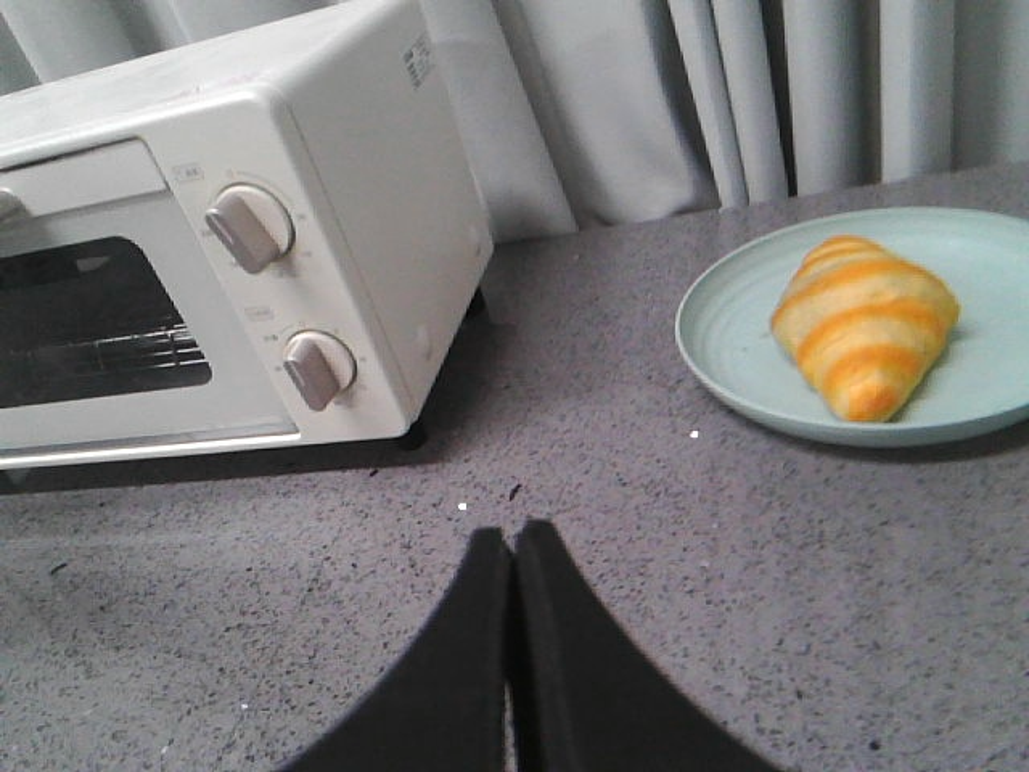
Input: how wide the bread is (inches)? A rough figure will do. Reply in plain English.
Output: That'd be about 3 inches.
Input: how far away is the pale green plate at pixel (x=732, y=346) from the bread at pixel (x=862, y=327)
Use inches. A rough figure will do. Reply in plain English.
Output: Roughly 3 inches in a straight line.
